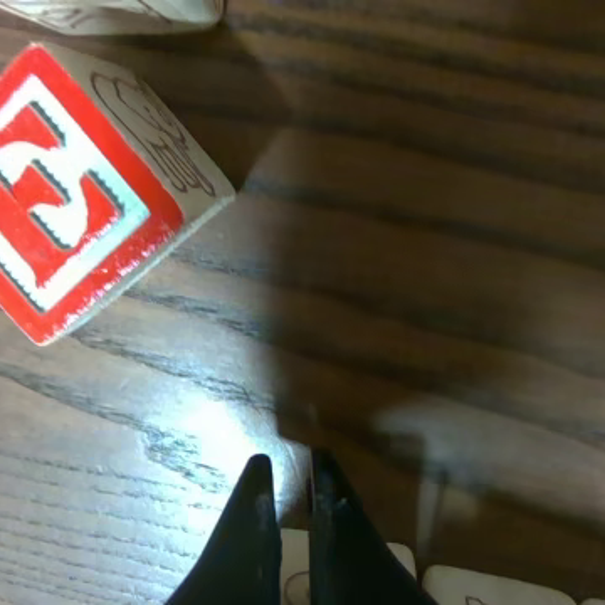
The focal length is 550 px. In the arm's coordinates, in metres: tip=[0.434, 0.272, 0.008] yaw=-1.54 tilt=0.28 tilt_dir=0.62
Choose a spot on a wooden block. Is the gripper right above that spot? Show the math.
Wooden block: pixel (294, 538)
Spot straight below the gripper: (287, 460)
Gap right in the picture ≈ 0.001 m
Gap up in the picture ≈ -0.018 m
Picture right, in the arm's axes = (cos(yaw), sin(yaw)) = (cos(-1.54), sin(-1.54)) = (0.031, -1.000)
Picture up, in the arm's axes = (-sin(yaw), cos(yaw)) = (1.000, 0.031)
Move = gap right · picture right + gap up · picture up = 0.001 · (0.031, -1.000) + (-0.018) · (1.000, 0.031) = (-0.018, -0.002) m
New position = tip + move = (0.434, 0.272) + (-0.018, -0.002) = (0.416, 0.270) m
Length of the move = √((-0.018)² + (-0.002)²) = 0.018 m
Lined up (within 0.02 m)? 0.018 < 0.02, so yes
